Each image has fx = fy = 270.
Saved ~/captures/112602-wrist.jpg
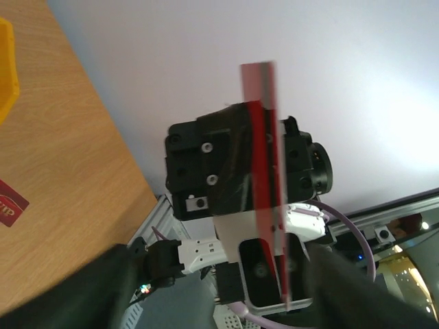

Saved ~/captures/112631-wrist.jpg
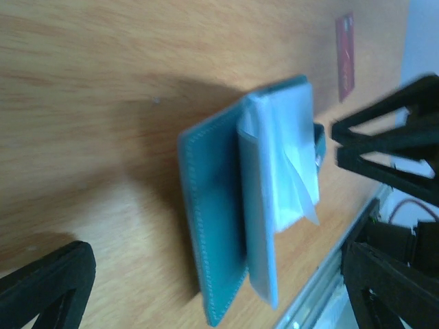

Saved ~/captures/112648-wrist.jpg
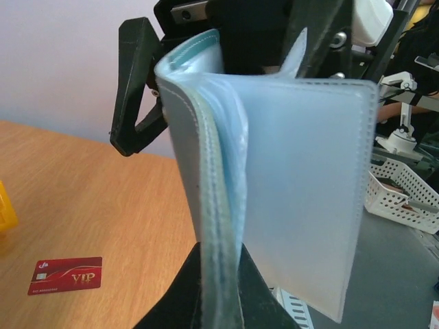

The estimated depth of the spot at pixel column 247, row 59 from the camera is 16.1 cm.
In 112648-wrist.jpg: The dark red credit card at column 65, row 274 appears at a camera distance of 37.2 cm.
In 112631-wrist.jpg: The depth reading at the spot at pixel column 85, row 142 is 9.3 cm.
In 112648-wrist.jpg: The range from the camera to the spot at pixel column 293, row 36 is 10.7 cm.
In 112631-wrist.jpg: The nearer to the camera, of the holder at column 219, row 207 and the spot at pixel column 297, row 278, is the holder at column 219, row 207.
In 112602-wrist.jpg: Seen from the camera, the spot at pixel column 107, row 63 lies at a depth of 72.7 cm.
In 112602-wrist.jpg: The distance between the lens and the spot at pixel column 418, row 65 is 64.0 cm.
